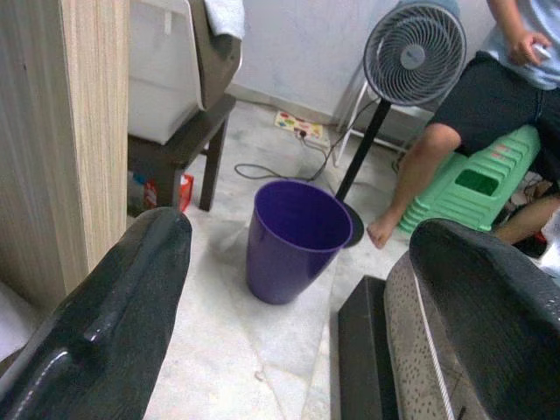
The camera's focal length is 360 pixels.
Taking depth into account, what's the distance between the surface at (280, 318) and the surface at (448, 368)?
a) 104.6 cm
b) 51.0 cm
b)
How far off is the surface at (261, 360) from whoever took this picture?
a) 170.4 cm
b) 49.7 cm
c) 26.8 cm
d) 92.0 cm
d)
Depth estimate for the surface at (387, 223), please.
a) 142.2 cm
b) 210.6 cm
a)
